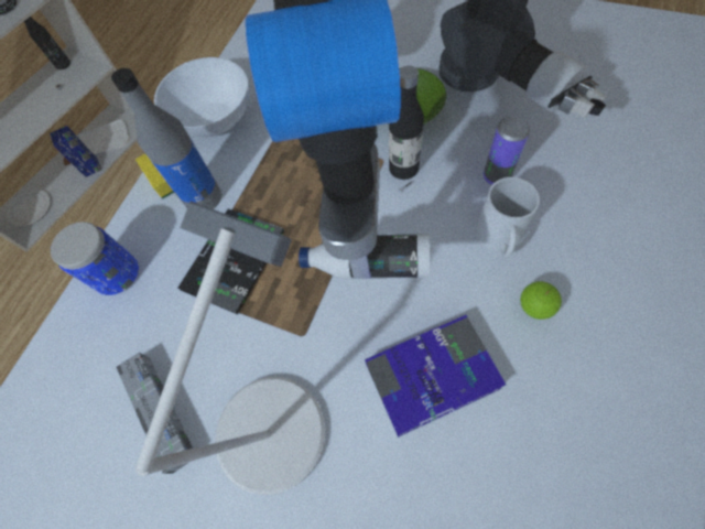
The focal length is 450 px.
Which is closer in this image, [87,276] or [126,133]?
[87,276]

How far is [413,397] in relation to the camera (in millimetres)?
666

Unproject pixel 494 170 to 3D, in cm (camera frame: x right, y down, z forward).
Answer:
(25.7, -17.1, 81.4)

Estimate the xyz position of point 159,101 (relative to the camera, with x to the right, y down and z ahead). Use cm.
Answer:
(-39.9, -33.5, 92.6)

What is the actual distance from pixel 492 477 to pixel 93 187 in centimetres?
183.8

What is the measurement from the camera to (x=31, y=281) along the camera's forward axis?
5.455 ft

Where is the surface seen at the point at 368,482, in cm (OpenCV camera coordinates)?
(2.3, 31.6, 65.2)

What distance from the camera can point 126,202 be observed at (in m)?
0.902

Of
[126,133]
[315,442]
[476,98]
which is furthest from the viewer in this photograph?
[126,133]

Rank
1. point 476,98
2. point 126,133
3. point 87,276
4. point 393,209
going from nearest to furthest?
1. point 87,276
2. point 393,209
3. point 476,98
4. point 126,133

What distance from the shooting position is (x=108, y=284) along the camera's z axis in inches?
30.50

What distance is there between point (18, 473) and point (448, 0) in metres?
1.286

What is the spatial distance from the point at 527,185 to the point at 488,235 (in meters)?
0.101

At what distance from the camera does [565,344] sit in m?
0.716

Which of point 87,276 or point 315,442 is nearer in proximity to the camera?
point 315,442

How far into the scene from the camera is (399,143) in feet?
2.572

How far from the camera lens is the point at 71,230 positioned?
2.400ft

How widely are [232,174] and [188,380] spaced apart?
413 millimetres

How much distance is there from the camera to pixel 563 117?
91.2 cm

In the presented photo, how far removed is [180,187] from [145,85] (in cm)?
158.0

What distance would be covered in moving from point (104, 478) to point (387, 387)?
0.452 m

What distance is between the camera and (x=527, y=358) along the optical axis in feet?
2.332
